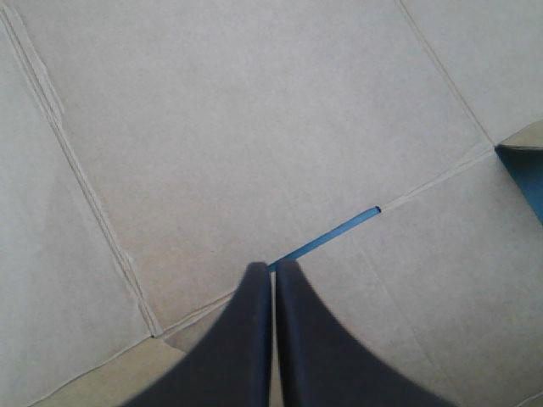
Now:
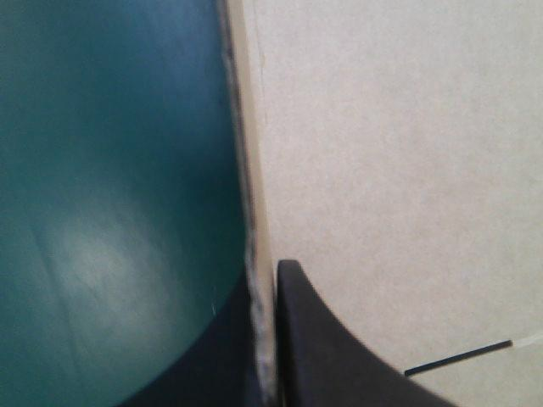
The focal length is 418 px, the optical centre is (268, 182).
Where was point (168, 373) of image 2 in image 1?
on the gripper
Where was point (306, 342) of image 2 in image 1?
on the gripper
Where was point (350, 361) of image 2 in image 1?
on the gripper
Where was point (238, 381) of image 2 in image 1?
on the gripper
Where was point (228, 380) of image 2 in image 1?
on the gripper
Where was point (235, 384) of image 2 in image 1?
on the gripper
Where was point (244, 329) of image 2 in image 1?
on the gripper
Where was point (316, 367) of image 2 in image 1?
on the gripper
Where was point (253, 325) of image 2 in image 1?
on the gripper
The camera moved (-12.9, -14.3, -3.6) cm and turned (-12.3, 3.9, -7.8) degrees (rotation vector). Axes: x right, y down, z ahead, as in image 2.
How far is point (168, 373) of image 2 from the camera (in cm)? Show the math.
In image 1: it moves with the camera, so can't triangulate
Depth ≈ 6.8 cm
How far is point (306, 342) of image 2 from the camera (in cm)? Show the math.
In image 1: it moves with the camera, so can't triangulate
Depth ≈ 7.6 cm
